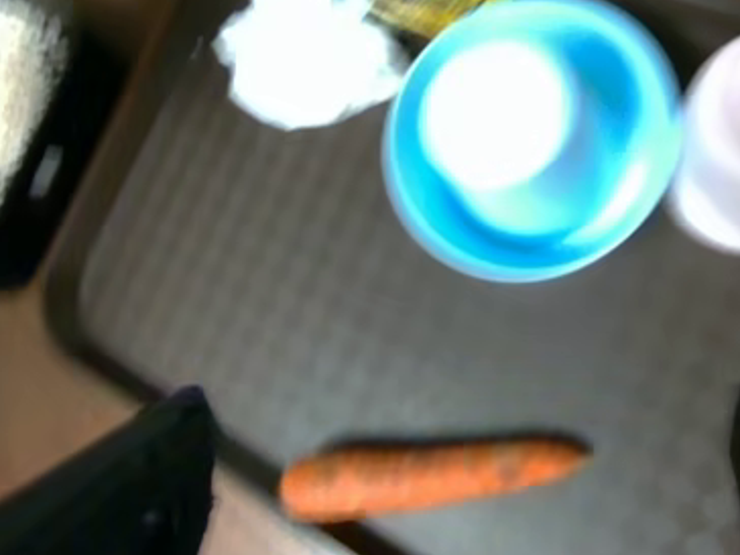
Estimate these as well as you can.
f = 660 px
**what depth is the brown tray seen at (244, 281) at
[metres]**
0.348 m.

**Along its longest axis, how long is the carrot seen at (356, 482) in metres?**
0.133 m.

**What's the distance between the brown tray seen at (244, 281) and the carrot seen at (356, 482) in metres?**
0.123 m.

